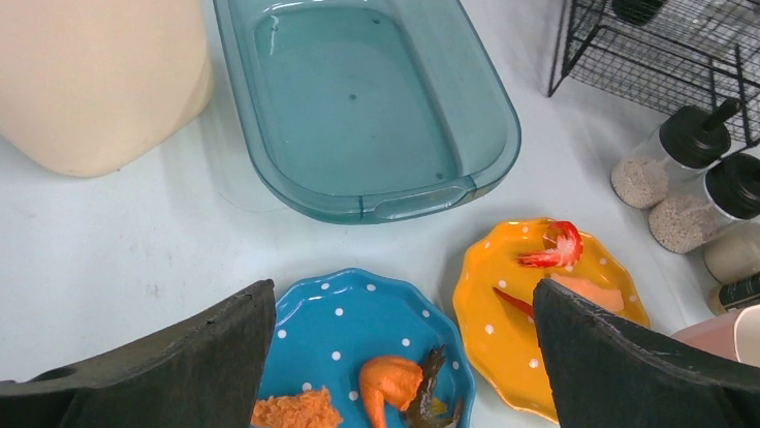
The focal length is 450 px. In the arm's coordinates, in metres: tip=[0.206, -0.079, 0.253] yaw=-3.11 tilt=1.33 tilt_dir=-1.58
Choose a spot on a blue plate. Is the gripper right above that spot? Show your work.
Blue plate: at (354, 315)
Going straight down, the gripper lands at: (353, 386)
Gap right in the image ≈ -0.001 m
Gap up in the image ≈ 0.059 m
Image right, in the arm's axes = (cos(yaw), sin(yaw)) = (cos(-3.11), sin(-3.11)) = (-1.000, -0.032)
Image up, in the arm's axes = (-sin(yaw), cos(yaw)) = (0.032, -1.000)
Move = gap right × image right + gap up × image up = -0.001 × (-1.000, -0.032) + 0.059 × (0.032, -1.000) = (0.003, -0.059) m
Target = tip + move = (0.206, -0.079) + (0.003, -0.059) = (0.209, -0.138) m
Distance to move = √(0.003² + (-0.059)²) = 0.059 m
Lined up (within 0.02 m)? 0.059 ≥ 0.02, so no
